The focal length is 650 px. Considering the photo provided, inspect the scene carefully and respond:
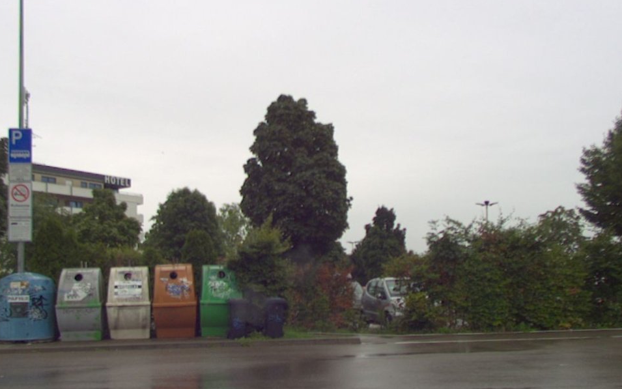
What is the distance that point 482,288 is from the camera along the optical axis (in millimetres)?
16797

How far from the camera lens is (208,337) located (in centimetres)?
1489

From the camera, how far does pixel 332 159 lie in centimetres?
1954

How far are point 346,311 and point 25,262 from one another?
107 feet

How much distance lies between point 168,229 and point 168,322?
45313 millimetres

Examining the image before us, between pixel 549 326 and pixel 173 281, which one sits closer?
pixel 173 281

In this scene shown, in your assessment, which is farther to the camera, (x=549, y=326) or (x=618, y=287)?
(x=618, y=287)

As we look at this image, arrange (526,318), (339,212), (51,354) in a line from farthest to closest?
1. (339,212)
2. (526,318)
3. (51,354)

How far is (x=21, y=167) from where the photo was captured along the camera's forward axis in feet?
53.2

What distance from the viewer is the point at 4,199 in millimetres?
19185

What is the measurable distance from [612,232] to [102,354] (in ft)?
44.4

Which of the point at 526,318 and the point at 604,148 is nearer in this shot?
the point at 526,318

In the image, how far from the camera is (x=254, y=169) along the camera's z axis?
20.0 meters

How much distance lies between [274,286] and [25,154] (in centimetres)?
728

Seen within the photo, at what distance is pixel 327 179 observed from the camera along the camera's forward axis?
19360mm

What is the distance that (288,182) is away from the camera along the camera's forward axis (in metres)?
19.5

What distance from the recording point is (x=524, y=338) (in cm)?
1689

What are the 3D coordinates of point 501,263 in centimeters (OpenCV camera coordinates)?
(478, 173, 1705)

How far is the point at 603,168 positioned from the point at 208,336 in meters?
12.2

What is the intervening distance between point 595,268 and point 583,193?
2397mm

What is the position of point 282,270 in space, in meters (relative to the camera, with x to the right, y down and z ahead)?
(-0.69, 1.77, 15.52)

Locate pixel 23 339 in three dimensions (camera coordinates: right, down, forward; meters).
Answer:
(-6.54, 3.18, 13.99)

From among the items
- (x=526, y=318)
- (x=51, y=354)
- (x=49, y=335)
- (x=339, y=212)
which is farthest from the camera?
(x=339, y=212)
